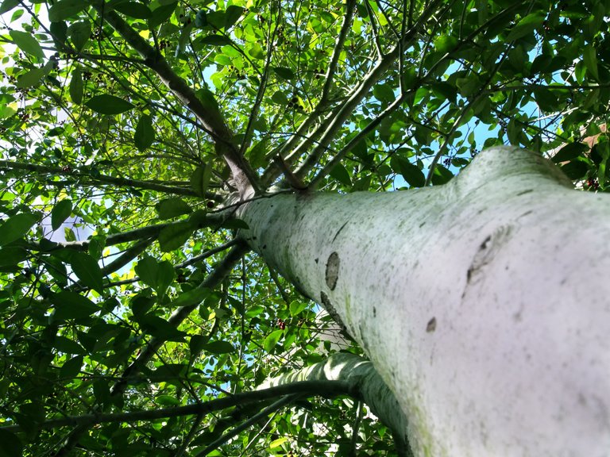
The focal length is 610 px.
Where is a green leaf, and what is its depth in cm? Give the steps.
Position in the image: (71, 306)
Edges: (51, 302), (99, 309)
Span in the image = √((99 - 51)² + (309 - 302)²) = 49 px
Physical span ≈ 7.4 cm
Distance = focal length × physical span / span in the image = 610 × 7.4 / 49 = 92.1 cm
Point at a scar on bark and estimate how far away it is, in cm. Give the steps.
Position in the image: (333, 312)
Edges: (320, 292), (350, 337)
Span in the image = √((350 - 320)² + (337 - 292)²) = 54 px
Physical span ≈ 7.2 cm
Distance = focal length × physical span / span in the image = 610 × 7.2 / 54 = 81.3 cm
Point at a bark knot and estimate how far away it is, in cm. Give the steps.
Position in the image: (332, 270)
Edges: (330, 289), (333, 252)
Span in the image = √((333 - 330)² + (289 - 252)²) = 37 px
Physical span ≈ 4.6 cm
Distance = focal length × physical span / span in the image = 610 × 4.6 / 37 = 75.8 cm
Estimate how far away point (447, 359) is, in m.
0.507
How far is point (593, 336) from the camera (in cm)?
44.5
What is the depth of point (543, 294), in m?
0.470
